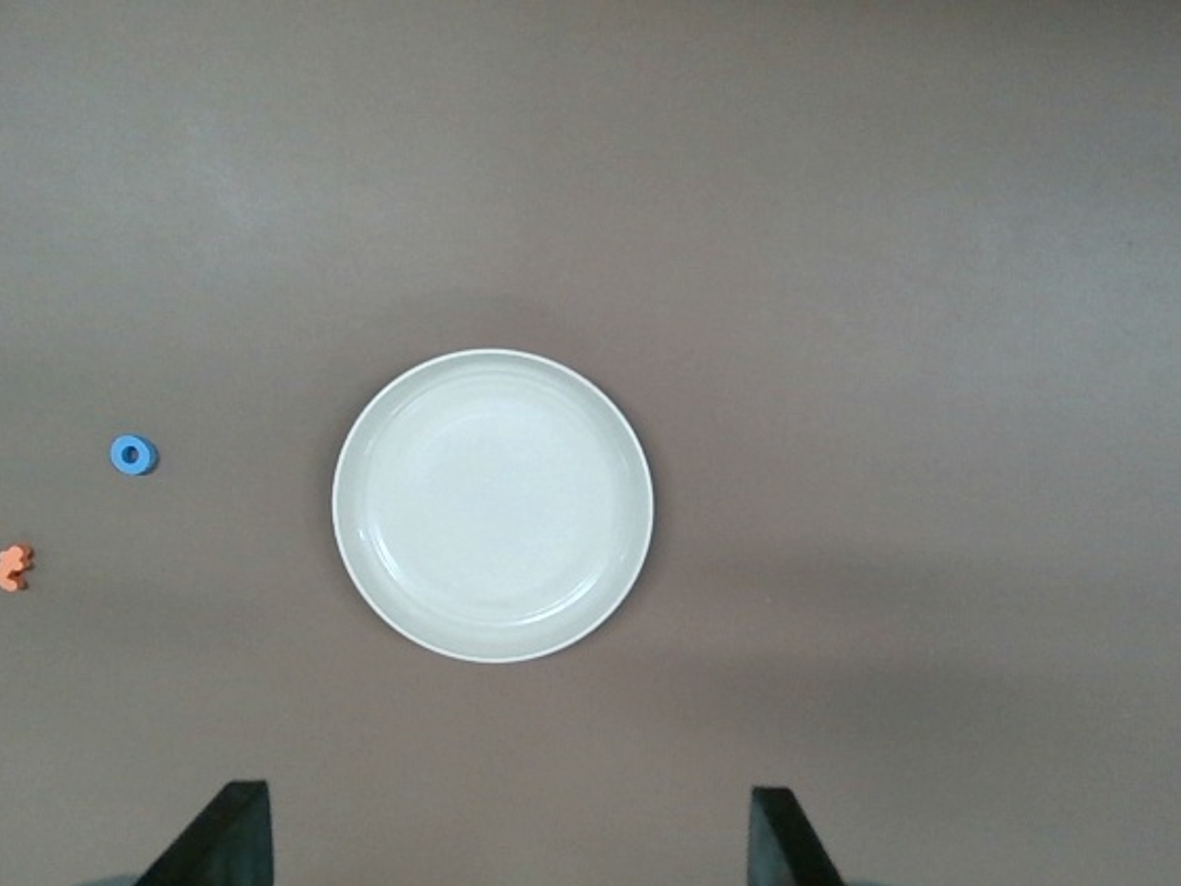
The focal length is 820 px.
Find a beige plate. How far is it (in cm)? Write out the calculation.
Pixel: (493, 508)
Edges: (331, 506), (653, 506)
Size in pixels = 653 − 331 = 322 px
Real size ≈ 20.1 cm
Depth = focal length × real size ÷ size in pixels = 820 × 20.1 ÷ 322 = 51.2 cm
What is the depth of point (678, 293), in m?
0.507
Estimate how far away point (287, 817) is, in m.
0.573
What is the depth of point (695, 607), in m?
0.544
